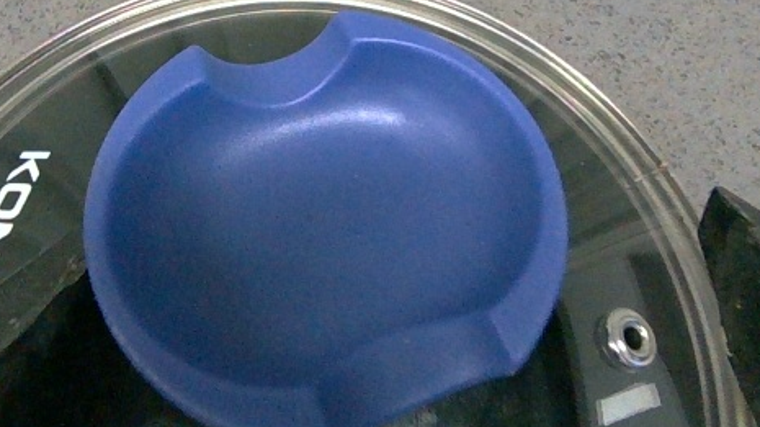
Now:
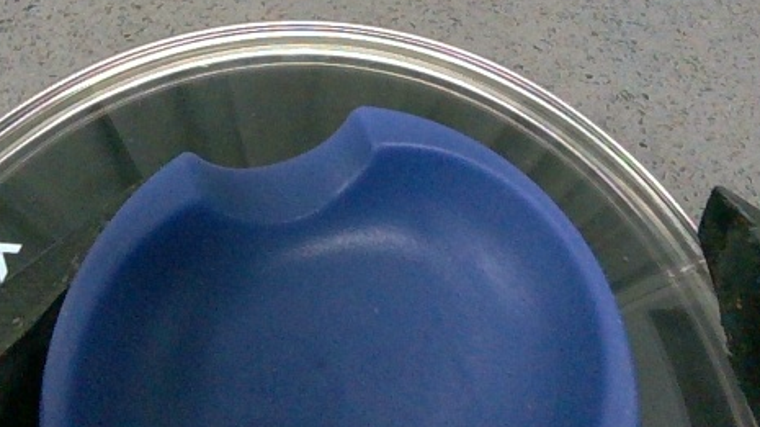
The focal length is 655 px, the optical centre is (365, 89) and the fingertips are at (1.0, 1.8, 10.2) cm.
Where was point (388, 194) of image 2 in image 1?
[366, 81]
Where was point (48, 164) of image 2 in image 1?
[53, 111]
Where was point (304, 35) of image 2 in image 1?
out of view
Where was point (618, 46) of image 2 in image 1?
[596, 10]
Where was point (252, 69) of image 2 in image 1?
[245, 16]
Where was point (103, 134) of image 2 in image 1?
[104, 86]
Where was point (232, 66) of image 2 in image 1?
[226, 13]
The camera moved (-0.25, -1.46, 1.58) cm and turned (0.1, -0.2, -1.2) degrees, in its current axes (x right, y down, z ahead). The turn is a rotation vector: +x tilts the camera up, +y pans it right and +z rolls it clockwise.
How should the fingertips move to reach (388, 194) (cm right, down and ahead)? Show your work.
Match in image 1: (366, 81)
Lens distortion: small
Corrected for the turn = (366, 81) rotated by (-0.1, 0.2, 1.2) degrees = (368, 82)
Parallax in y = 82 - 194 = -112 px
Pixels from centre = 82 - 89 = -7 px
Depth = (focal length · move down - pixels from centre · move ahead) / parallax = (655 · (-1.46) - (-7) · 1.58) / (-112) = (-956.3 - (-11.06)) / (-112) = -945.24 / (-112) = 8.4 cm
Right of the camera = (x - centre x) · depth / focal length = (388 - 365) · 8.4 / 655 = 0.3 cm
Down from the camera = (y - centre y) · depth / focal length = (194 - 89) · 8.4 / 655 = 1.3 cm
From the fingertips = (right, down, depth) - fingertips = (0.3, 1.3, 8.4) - (1.0, 1.8, 10.2) = (-0.7, -0.5, -1.8) cm
If I closed now, would that point be between the fingertips? maybe
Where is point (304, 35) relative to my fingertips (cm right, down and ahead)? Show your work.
Match in image 1: out of view, so can't triangulate
Estimated depth ≈ 15.1 cm
Right of the camera = (x - centre x) · depth / focal length = (304 - 365) · 15.1 / 655 = -1.4 cm
Down from the camera = (y - centre y) · depth / focal length = (35 - 89) · 15.1 / 655 = -1.2 cm
From the fingertips = (right, down, depth) - fingertips = (-1.4, -1.2, 15.1) - (1.0, 1.8, 10.2) = (-2.4, -3.0, 4.9) cm
If I closed now, would that point be between the fingertips? no
